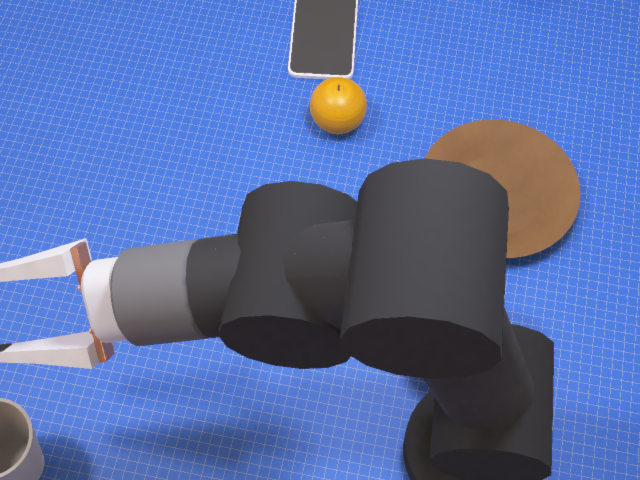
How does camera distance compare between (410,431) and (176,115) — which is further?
(176,115)

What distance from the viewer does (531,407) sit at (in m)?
0.77

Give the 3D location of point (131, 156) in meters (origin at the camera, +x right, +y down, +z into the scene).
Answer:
(-0.205, -0.091, 1.096)

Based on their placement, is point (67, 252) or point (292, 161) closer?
point (67, 252)

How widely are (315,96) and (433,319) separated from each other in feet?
1.84

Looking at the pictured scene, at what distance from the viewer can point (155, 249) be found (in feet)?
2.41

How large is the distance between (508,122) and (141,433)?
1.651 ft

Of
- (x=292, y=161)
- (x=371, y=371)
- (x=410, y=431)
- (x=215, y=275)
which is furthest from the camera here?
(x=292, y=161)

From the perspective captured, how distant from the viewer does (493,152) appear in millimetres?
1092

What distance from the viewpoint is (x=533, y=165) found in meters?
1.08

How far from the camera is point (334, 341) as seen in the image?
0.69 meters

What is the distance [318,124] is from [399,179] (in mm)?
494

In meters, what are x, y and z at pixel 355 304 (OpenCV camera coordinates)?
(0.021, 0.037, 0.584)

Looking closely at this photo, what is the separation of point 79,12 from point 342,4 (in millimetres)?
309

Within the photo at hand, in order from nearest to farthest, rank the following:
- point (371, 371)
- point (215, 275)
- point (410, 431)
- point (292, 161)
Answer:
point (215, 275) → point (410, 431) → point (371, 371) → point (292, 161)

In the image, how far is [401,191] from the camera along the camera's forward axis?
599 mm

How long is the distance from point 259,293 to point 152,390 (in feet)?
1.12

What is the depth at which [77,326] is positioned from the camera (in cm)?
100.4

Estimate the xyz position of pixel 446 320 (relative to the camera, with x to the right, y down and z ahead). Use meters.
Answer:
(0.069, 0.044, 0.555)

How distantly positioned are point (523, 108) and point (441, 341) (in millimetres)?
603

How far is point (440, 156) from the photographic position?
107.7 cm

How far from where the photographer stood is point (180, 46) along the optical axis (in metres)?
1.17

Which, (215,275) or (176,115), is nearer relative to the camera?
(215,275)
